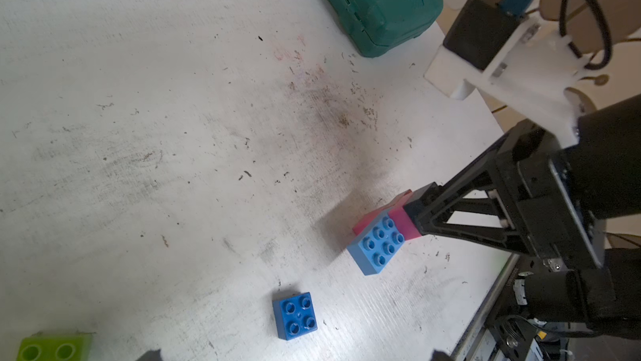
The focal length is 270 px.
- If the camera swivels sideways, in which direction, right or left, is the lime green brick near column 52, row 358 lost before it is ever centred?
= right
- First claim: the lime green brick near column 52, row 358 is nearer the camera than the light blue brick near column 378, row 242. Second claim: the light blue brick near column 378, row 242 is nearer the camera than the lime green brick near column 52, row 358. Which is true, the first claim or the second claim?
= the first claim
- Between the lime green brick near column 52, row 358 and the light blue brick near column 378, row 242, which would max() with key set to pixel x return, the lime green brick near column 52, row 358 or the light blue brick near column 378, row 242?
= the light blue brick
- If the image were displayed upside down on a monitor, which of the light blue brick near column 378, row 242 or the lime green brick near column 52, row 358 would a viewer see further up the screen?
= the lime green brick
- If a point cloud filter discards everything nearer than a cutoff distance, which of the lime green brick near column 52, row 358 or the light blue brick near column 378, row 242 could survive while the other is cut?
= the light blue brick
